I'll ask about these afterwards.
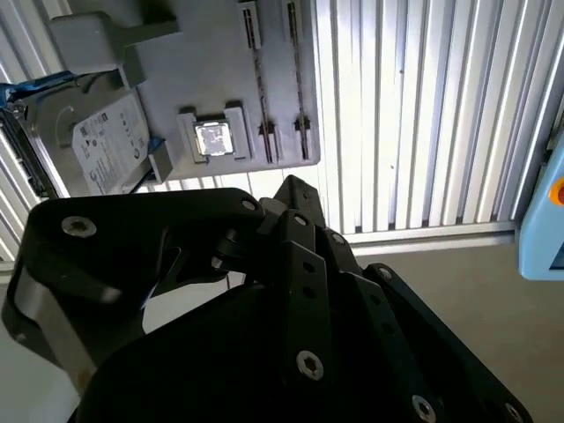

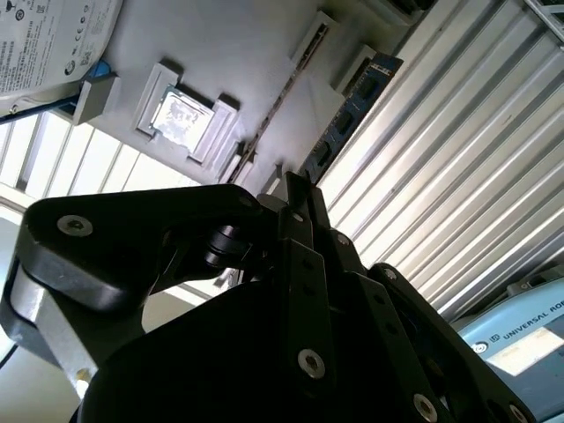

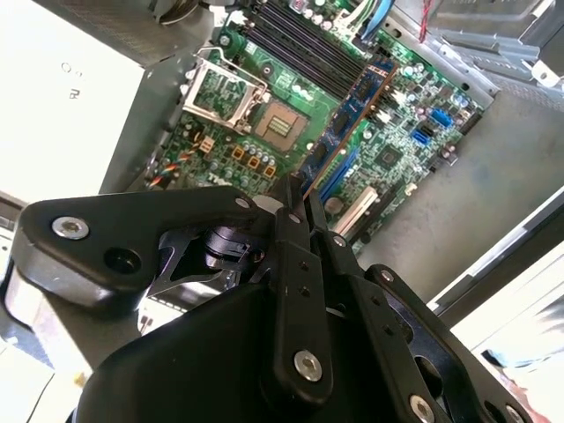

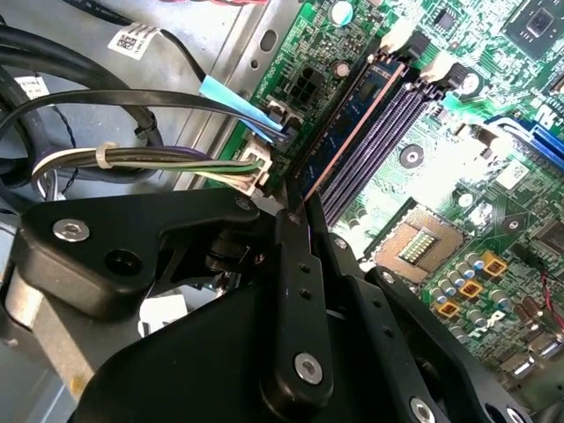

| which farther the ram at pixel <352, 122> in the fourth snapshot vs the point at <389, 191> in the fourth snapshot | The point at <389, 191> in the fourth snapshot |
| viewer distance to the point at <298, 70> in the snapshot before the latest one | 30.7 cm |
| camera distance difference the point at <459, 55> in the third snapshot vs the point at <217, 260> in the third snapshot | 19.5 cm |
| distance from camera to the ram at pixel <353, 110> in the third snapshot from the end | 14.3 cm |
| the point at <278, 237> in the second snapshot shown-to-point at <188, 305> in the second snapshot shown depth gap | 26.8 cm |
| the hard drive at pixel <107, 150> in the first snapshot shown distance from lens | 27.8 cm |
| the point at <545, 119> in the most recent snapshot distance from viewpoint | 16.3 cm |
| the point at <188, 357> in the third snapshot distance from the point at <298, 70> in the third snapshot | 28.9 cm |
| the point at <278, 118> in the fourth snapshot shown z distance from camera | 14.8 cm |
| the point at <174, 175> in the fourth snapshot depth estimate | 18.2 cm |
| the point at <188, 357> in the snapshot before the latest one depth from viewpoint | 6.2 cm |
